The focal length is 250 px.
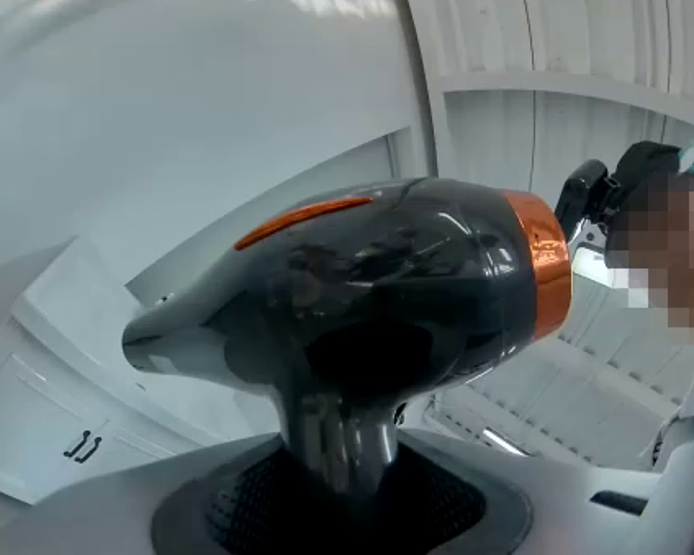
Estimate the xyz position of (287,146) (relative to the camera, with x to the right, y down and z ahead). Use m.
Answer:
(-0.259, -0.595, 1.057)

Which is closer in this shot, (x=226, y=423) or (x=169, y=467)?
(x=169, y=467)

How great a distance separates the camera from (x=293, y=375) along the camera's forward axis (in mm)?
80

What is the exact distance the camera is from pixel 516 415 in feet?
9.28

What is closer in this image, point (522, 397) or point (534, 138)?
point (534, 138)

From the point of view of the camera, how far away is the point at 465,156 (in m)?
1.65

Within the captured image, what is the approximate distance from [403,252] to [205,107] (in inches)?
42.61

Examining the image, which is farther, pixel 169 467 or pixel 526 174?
pixel 526 174

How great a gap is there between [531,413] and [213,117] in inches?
166.53

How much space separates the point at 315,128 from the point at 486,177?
1252 mm

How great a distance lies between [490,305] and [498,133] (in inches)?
74.26

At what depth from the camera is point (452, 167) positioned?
164.8 cm

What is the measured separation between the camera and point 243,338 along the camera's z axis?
8.5cm

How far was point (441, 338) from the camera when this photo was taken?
80 mm

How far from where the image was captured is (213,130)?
82.2 cm

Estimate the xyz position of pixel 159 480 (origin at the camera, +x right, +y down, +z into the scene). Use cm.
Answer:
(-5.9, 6.1, 4.9)

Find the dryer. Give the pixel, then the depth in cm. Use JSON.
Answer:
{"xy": [369, 279], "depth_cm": 7.9}

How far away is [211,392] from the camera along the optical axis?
1.02 meters
